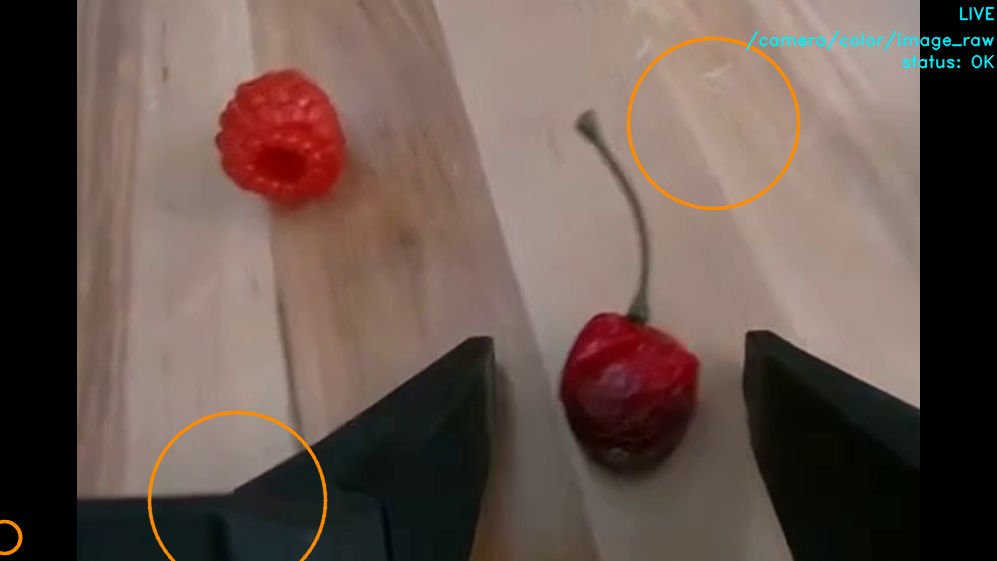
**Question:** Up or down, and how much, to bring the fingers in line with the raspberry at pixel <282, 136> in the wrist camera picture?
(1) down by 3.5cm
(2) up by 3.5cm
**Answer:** 2

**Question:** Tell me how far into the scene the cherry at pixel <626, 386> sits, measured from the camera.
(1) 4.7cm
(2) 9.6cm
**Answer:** 2

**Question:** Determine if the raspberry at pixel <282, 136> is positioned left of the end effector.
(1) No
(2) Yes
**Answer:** 2

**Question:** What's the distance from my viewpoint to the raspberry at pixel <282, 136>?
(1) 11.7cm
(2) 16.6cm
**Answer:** 1

